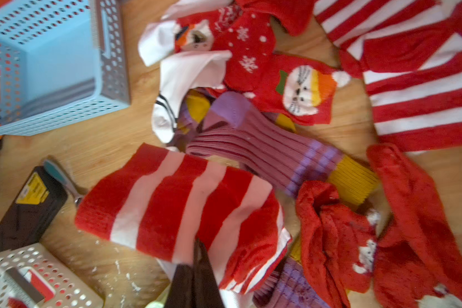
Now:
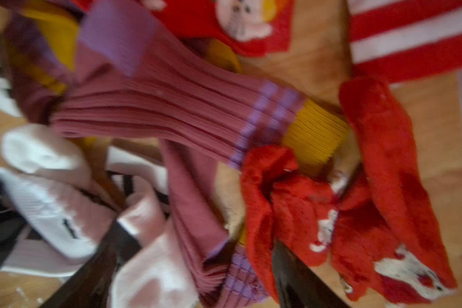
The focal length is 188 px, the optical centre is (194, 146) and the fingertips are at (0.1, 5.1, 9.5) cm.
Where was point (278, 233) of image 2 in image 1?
[327, 245]
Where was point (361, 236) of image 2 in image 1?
[400, 269]
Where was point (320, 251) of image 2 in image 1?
[363, 273]
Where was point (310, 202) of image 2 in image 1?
[351, 228]
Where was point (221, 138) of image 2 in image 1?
[282, 172]
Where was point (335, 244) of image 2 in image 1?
[377, 275]
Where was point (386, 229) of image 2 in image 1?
[421, 266]
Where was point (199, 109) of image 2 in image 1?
[269, 151]
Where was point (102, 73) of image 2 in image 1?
[221, 125]
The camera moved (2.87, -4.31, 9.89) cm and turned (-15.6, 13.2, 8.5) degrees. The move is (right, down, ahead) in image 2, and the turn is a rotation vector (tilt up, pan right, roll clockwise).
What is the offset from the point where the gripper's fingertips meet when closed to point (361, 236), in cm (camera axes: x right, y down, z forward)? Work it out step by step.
Match in image 1: (400, 269)
Lens distortion: small
Corrected for the turn = (400, 269) rotated by (15.6, -13.2, -8.5) degrees = (318, 171)
Parallax in y = 171 - 236 = -65 px
Pixels from centre = 171 - 146 = 25 px
Depth = (focal length × move down - pixels from centre × move ahead) / parallax = (188 × (-4.31) - 25 × 9.89) / (-65) = (-810.28 - 247.25) / (-65) = -1057.53 / (-65) = 16.3 cm
Right of the camera ≈ 14.6 cm
Down from the camera ≈ 7.3 cm
Offset = (right, down, depth) - fingertips = (14.6, 7.3, 16.3) - (0.1, 5.1, 9.5) = (14.5, 2.2, 6.8) cm
If I closed now, would that point be between the fingertips? no
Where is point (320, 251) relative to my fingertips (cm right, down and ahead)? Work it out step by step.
Match in image 1: (363, 273)
Lens distortion: small
Corrected for the turn = (363, 273) rotated by (15.6, -13.2, -8.5) degrees = (294, 180)
Parallax in y = 180 - 251 = -71 px
Pixels from centre = 180 - 146 = 34 px
Depth = (focal length × move down - pixels from centre × move ahead) / parallax = (188 × (-4.31) - 34 × 9.89) / (-71) = (-810.28 - 336.26) / (-71) = -1146.54 / (-71) = 16.1 cm
Right of the camera ≈ 10.9 cm
Down from the camera ≈ 8.4 cm
Offset = (right, down, depth) - fingertips = (10.9, 8.4, 16.1) - (0.1, 5.1, 9.5) = (10.8, 3.3, 6.6) cm
If I closed now, would that point be between the fingertips? no
